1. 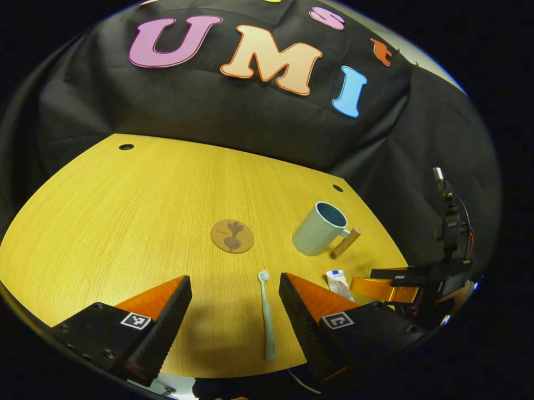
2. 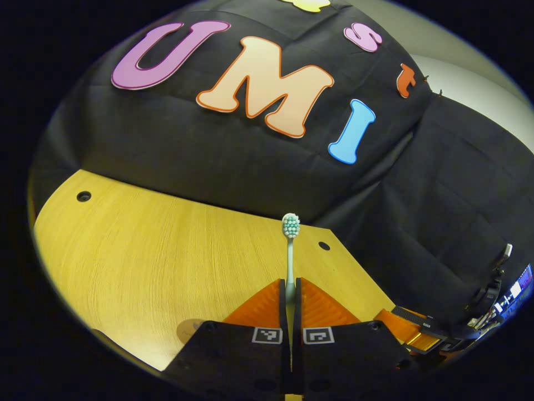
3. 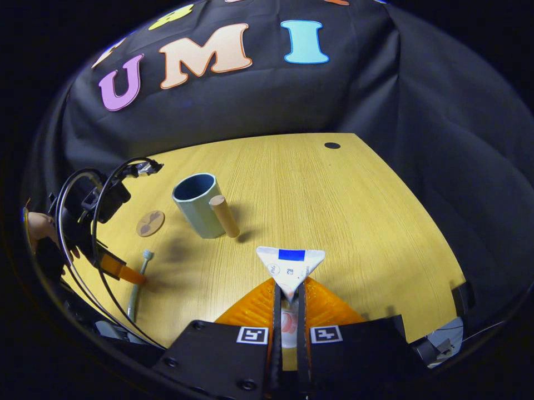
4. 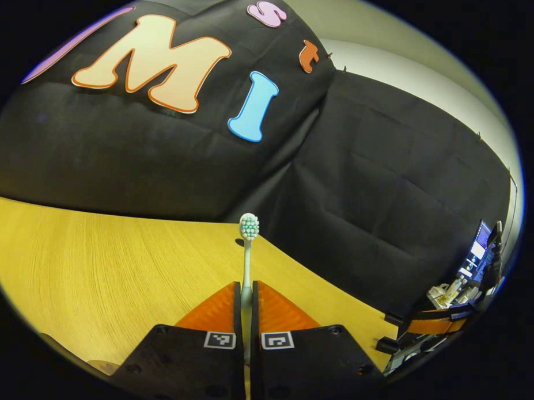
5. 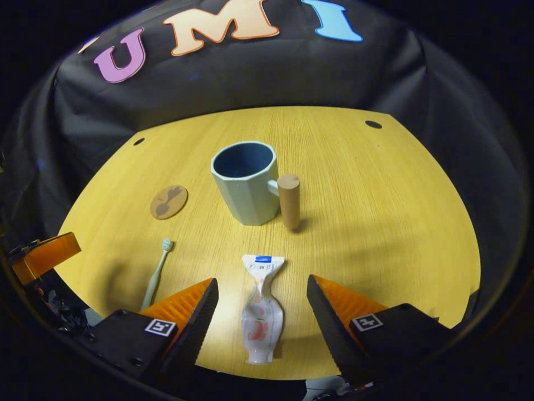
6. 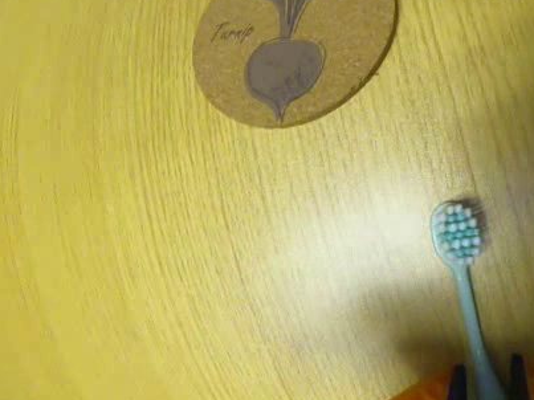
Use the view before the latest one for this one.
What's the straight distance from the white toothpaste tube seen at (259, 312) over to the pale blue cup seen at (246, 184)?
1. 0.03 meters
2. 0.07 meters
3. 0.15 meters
3
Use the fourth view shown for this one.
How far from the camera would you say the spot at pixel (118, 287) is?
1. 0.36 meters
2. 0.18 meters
2
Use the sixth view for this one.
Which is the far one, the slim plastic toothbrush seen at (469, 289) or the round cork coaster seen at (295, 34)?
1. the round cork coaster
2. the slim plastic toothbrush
1
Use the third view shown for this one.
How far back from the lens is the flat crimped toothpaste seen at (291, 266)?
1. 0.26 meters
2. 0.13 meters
2
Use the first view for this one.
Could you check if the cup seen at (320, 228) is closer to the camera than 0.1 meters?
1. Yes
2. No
2
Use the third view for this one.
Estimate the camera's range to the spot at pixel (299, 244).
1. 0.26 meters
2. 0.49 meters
1
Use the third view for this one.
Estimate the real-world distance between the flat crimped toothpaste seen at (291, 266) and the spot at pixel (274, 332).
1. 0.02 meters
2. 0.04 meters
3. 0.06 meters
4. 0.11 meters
3
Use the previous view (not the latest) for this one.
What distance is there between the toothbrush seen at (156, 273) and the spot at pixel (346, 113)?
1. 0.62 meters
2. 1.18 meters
1
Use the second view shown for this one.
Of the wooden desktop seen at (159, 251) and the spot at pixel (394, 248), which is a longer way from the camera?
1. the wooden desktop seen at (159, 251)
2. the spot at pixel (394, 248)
2
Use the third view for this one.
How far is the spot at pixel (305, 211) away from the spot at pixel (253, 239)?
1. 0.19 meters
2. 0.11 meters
2
